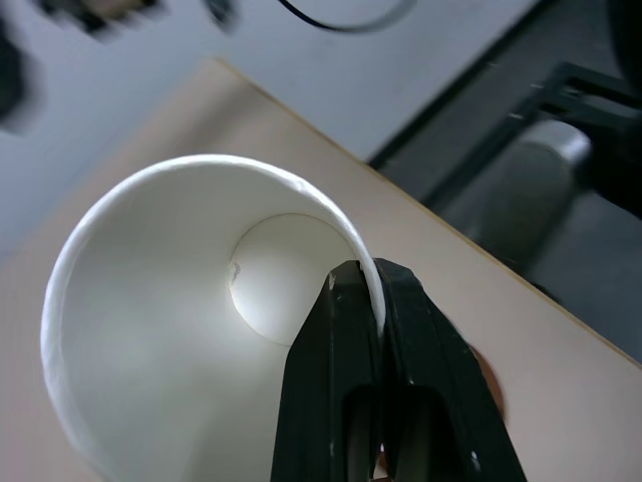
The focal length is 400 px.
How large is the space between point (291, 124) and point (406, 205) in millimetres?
175

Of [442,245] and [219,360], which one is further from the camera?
[442,245]

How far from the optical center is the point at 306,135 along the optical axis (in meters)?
0.433

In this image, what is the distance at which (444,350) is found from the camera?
0.204ft

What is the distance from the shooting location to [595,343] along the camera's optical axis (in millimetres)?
256

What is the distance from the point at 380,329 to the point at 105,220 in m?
0.055

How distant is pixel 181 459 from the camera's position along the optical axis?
8.2 centimetres

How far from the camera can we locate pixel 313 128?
434 millimetres

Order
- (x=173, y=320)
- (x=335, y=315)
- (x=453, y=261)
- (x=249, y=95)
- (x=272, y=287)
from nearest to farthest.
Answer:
(x=335, y=315) → (x=173, y=320) → (x=272, y=287) → (x=453, y=261) → (x=249, y=95)

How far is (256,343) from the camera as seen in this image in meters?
0.140

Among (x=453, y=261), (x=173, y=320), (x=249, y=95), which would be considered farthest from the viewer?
(x=249, y=95)

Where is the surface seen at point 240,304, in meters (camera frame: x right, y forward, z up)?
(-0.029, 0.145, -0.023)

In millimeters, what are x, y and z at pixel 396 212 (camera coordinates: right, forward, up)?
(68, 355, 27)

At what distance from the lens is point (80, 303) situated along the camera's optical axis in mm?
76

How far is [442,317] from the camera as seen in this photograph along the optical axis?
6.7 cm

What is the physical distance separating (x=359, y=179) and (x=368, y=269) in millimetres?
321

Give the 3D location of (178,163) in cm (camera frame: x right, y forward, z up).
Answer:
(-2.5, 6.8, 1.4)

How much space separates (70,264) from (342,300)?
0.169 feet

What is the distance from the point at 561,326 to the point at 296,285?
0.217 meters

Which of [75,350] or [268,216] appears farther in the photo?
[268,216]

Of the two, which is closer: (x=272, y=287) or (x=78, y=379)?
(x=78, y=379)

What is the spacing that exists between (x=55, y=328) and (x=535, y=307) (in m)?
0.290

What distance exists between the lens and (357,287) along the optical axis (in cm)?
7.5
